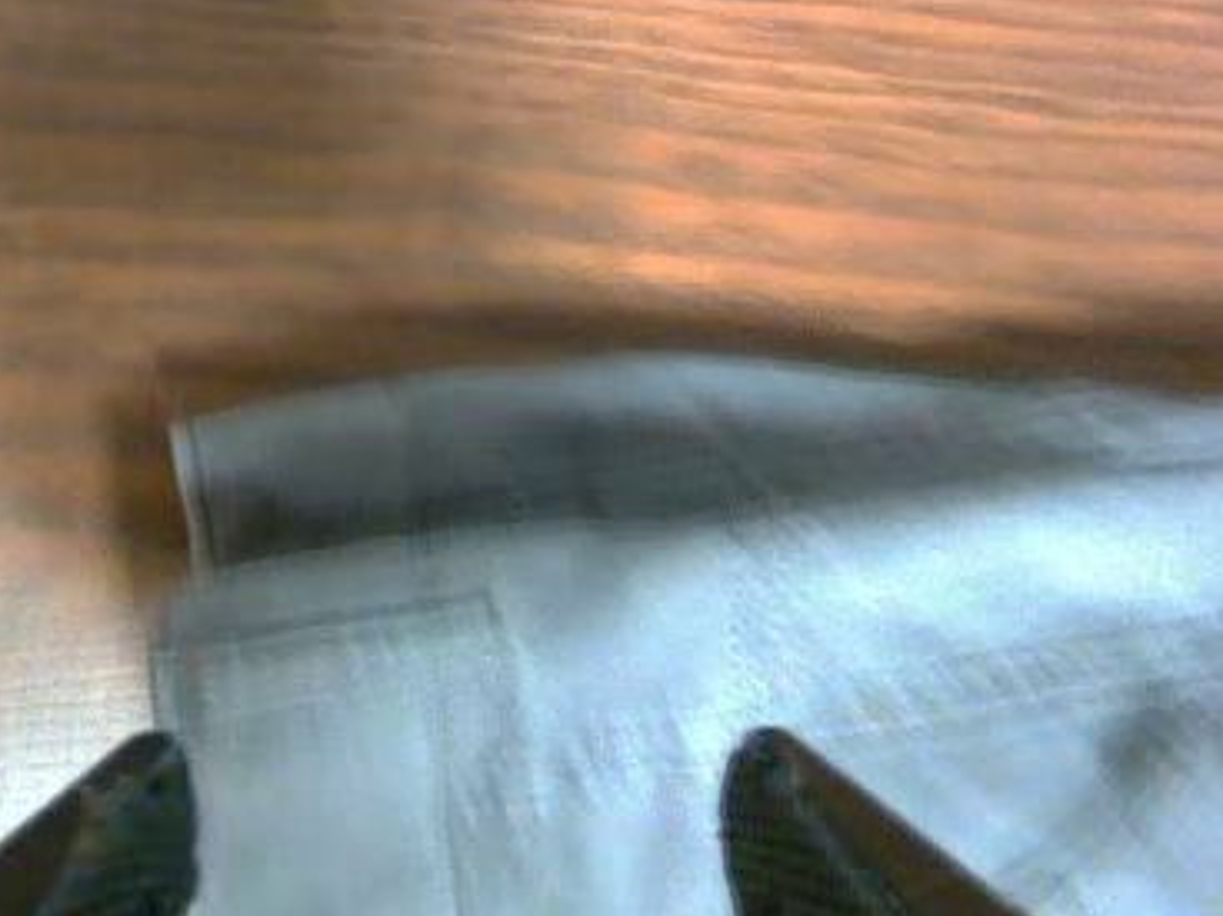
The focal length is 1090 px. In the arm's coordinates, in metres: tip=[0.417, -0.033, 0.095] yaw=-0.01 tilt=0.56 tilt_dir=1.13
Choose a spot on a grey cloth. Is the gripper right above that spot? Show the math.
Grey cloth: pixel (1114, 614)
Spot straight below the gripper: (309, 614)
Gap right in the image ~ 0.180 m
Gap up in the image ~ -0.006 m
Image right, in the arm's axes = (cos(yaw), sin(yaw)) = (cos(-0.01), sin(-0.01)) = (1.000, -0.010)
Image up, in the arm's axes = (-sin(yaw), cos(yaw)) = (0.010, 1.000)
Move = gap right * image right + gap up * image up = 0.180 * (1.000, -0.010) + (-0.006) * (0.010, 1.000) = (0.180, -0.008) m
Goal = tip + move = (0.417, -0.033) + (0.180, -0.008) = (0.597, -0.041) m
Distance to move = sqrt(0.180**2 + (-0.008)**2) = 0.180 m
Lined up (within 0.02 m)? 0.180 >= 0.02, so no
